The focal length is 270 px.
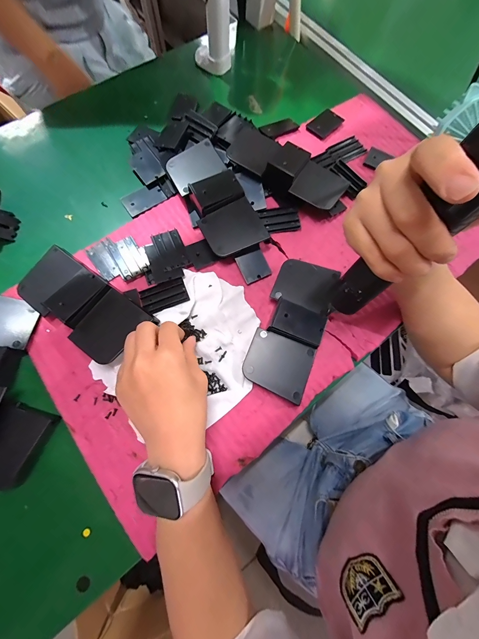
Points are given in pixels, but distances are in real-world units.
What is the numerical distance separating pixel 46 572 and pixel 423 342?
0.495 meters

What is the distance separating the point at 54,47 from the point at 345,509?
82.0cm

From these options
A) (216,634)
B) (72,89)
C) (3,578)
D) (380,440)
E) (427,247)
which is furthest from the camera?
(72,89)

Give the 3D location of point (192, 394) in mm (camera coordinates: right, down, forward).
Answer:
(-41, 64, 228)

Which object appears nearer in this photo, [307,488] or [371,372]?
[307,488]

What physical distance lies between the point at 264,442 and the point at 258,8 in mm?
710

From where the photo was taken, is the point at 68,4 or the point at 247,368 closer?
the point at 247,368

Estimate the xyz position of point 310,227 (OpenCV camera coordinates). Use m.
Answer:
(0.096, -0.125, 0.360)

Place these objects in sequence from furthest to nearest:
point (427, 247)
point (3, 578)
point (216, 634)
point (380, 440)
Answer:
point (380, 440) > point (3, 578) > point (216, 634) > point (427, 247)

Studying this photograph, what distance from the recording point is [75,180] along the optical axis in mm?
374

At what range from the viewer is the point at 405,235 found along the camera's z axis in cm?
16.6

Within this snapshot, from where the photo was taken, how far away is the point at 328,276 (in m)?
0.323

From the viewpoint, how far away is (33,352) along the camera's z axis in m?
0.298

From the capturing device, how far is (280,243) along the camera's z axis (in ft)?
1.158

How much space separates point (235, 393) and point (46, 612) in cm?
28.2

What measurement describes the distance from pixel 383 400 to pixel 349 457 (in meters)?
0.158

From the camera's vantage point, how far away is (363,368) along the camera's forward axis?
21.44 inches

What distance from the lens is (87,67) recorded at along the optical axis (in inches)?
21.19

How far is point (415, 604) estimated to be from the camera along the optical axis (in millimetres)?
185

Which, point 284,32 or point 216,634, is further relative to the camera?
point 284,32

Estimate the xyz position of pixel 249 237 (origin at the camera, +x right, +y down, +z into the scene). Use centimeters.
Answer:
(1.2, -10.1, 32.6)

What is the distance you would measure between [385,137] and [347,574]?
1.815ft

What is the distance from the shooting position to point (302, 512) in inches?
17.64
